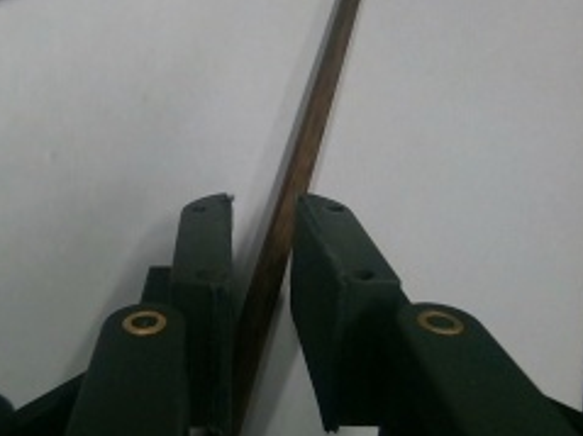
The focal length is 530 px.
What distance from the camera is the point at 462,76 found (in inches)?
6.14

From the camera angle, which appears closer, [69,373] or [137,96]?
[69,373]

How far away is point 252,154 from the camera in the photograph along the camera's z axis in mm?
131

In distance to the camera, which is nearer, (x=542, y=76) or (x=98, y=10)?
(x=98, y=10)

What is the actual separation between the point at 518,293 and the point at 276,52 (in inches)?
3.38

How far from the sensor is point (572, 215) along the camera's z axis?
14.6cm

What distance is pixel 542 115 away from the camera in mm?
157

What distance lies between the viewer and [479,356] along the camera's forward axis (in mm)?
67

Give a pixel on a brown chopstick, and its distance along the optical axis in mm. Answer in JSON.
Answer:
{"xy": [308, 144], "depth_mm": 136}

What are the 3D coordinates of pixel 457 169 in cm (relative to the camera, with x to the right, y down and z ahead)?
(4.2, -1.3, 14.3)

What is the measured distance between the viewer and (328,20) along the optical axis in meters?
0.154

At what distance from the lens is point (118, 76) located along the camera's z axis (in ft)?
0.432

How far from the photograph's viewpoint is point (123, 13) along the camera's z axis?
0.458 ft

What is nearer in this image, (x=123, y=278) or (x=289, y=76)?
(x=123, y=278)

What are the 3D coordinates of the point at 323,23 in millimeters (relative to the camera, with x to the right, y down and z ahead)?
(9, -56, 153)

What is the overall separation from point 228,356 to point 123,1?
11.0cm

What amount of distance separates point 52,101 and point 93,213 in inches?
1.29

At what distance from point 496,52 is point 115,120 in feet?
0.365
